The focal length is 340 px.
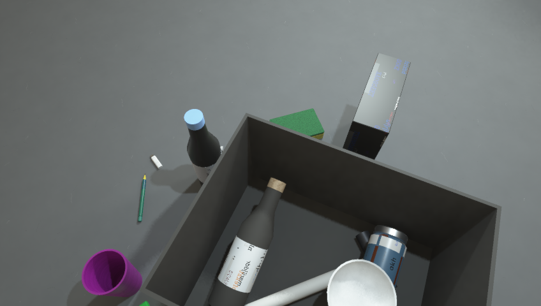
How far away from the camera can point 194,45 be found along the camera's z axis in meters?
0.95

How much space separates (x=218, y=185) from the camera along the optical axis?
0.54 metres

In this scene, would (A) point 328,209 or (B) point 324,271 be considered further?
(A) point 328,209

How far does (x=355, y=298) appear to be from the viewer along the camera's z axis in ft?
1.79

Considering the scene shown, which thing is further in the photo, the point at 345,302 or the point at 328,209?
the point at 328,209

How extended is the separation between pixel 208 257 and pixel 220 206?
0.382 feet

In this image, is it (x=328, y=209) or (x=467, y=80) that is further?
(x=467, y=80)

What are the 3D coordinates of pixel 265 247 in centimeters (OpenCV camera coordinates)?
(-0.9, 15.7, 56.5)

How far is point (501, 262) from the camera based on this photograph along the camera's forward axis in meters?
0.65

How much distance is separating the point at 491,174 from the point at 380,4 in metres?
0.60

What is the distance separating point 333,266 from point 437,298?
17.9 centimetres

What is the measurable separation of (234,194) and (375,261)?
0.917 feet

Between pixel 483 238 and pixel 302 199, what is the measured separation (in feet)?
1.09

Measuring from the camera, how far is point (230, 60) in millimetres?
918

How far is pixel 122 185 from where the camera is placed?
73.0 cm

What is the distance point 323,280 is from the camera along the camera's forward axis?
1.989ft

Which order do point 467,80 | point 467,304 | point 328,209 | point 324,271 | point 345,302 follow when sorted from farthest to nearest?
point 467,80
point 328,209
point 324,271
point 345,302
point 467,304

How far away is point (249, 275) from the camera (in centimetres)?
55.3

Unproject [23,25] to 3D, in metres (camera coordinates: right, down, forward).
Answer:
(-0.721, -0.373, 0.986)

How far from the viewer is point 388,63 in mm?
614

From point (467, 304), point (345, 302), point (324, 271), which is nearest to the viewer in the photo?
point (467, 304)

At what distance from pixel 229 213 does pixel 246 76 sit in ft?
1.28

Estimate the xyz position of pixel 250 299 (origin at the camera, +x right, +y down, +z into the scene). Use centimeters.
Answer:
(-3.6, 26.6, 61.4)
